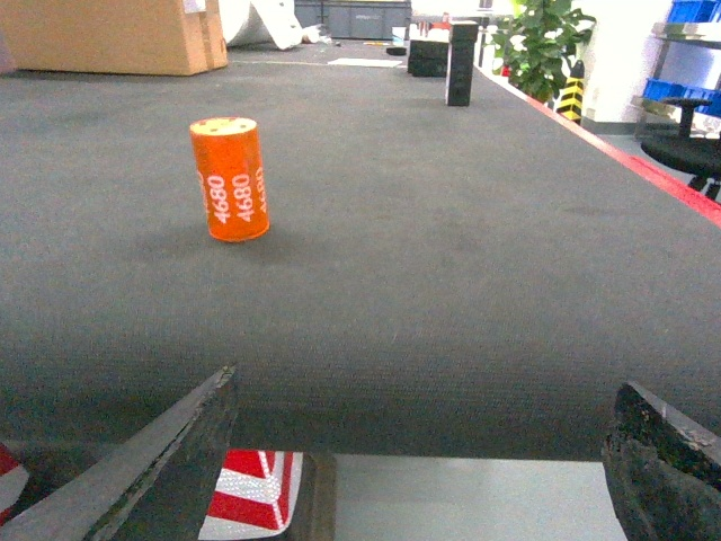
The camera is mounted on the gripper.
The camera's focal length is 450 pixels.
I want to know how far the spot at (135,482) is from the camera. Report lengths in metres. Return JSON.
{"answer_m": 0.067}

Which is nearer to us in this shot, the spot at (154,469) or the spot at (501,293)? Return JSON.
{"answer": "spot at (154,469)"}

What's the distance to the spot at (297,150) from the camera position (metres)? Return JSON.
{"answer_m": 0.549}

